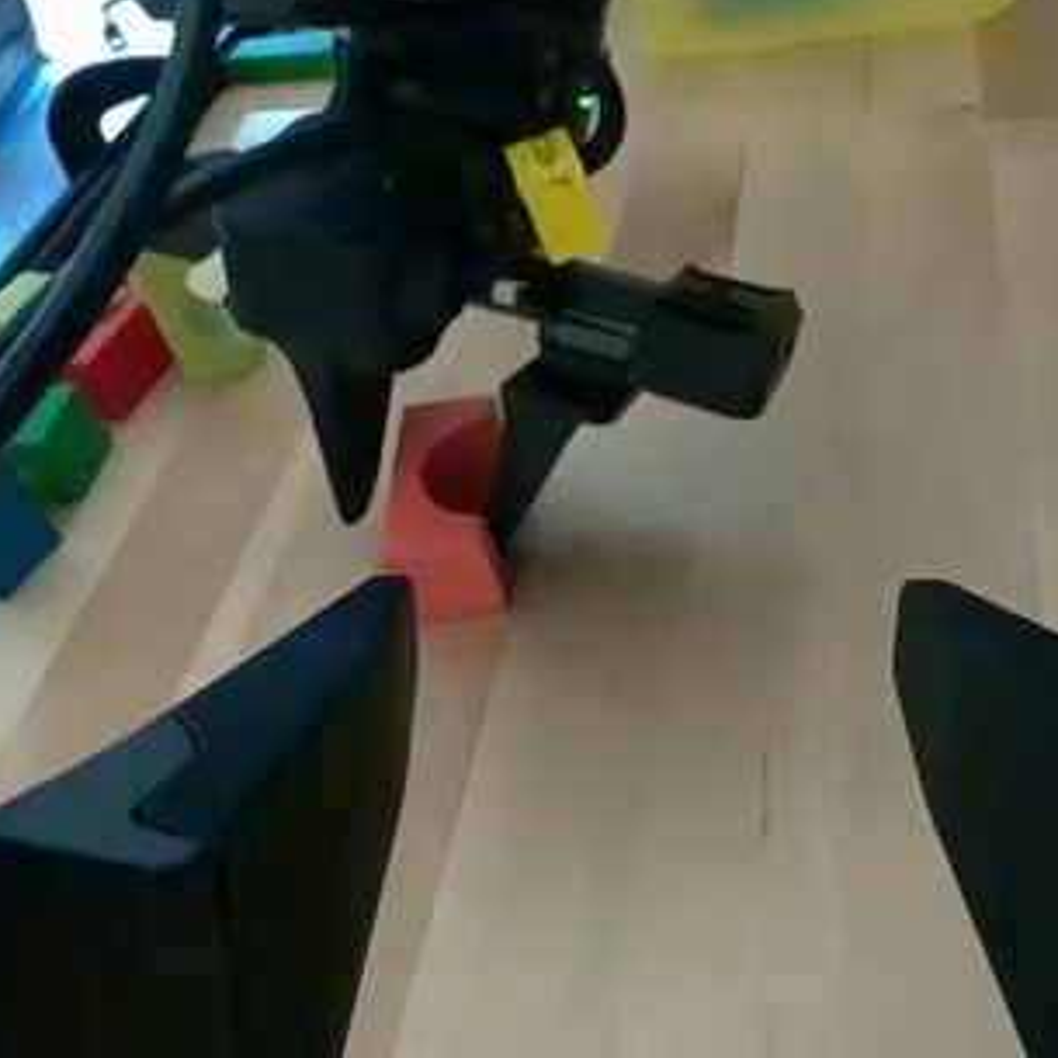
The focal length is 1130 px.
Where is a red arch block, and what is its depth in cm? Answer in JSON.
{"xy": [435, 542], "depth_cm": 30.8}
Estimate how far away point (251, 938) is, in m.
0.065
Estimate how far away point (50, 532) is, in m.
0.374
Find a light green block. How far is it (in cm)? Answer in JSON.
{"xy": [175, 300], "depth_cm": 39.9}
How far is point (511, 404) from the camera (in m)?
0.290
